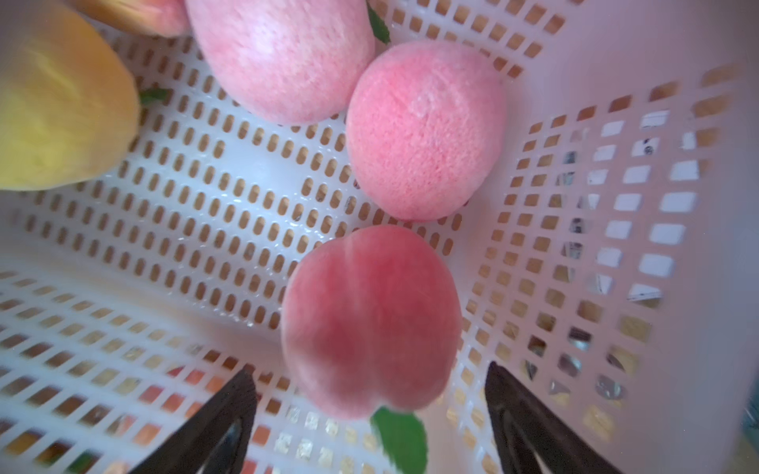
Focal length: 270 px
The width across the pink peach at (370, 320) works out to 7.3 cm.
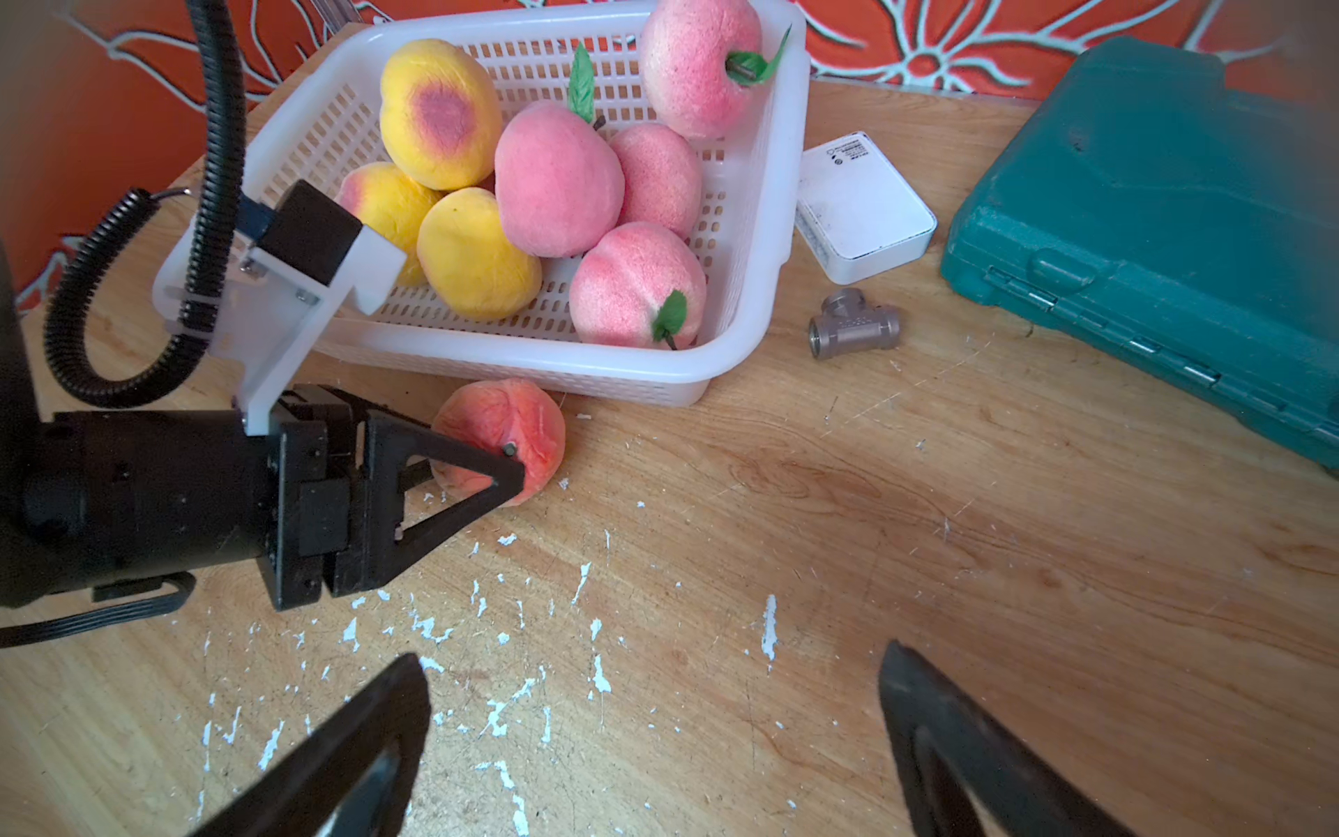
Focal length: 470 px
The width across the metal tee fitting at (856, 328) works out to 3.7 cm.
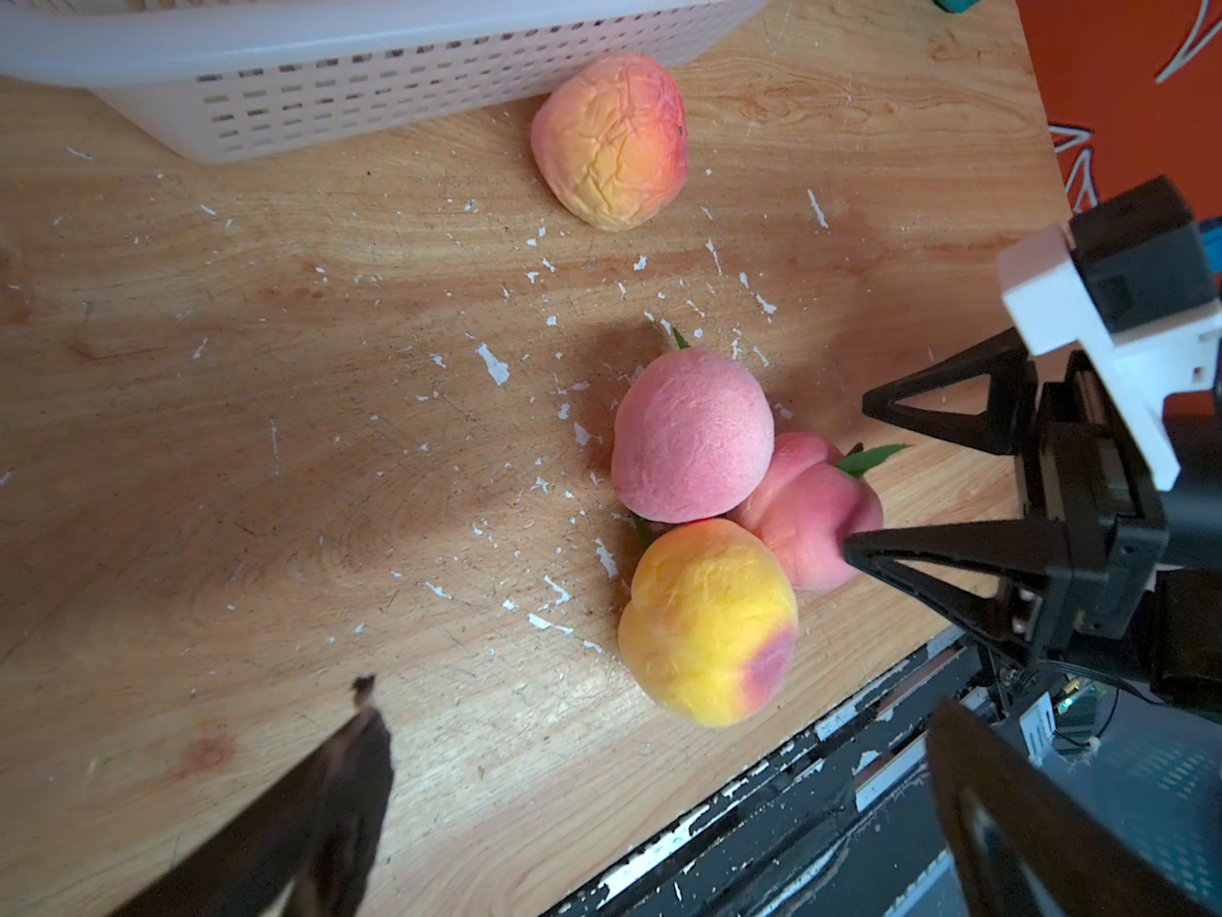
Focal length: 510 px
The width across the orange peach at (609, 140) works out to 7.1 cm.
